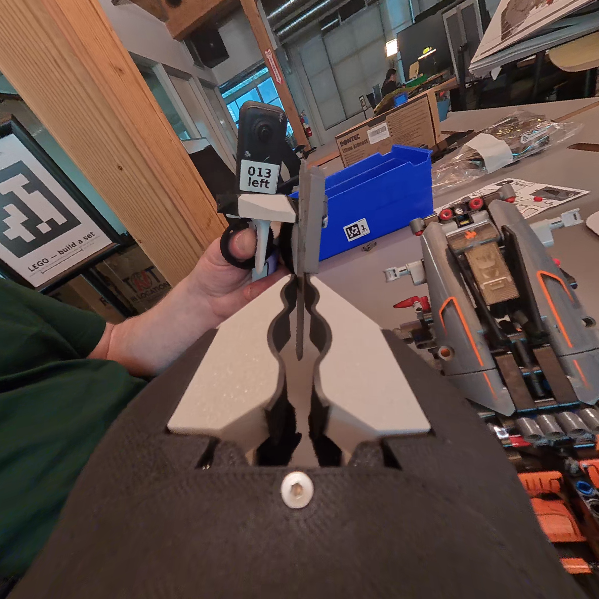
- I need to know which is nearer the camera, point 542,321 or point 256,358.
= point 256,358
- 20 centimetres — is point 576,337 closer than that to the camera? Reply YES or NO.
= YES
- Give me the depth of point 562,199. Report lengths in centimetres. Leave out the unit.
= 34.7
- Along the viewing direction, how far away is point 245,5 in centimetres? Leave out the unit.
= 376.6
- what depth is point 212,341 at
Report lengths in centimetres. Leave out the unit.
= 8.9
- What's the depth of point 458,223 in this frame in centimetres? Leave out the unit.
= 16.0
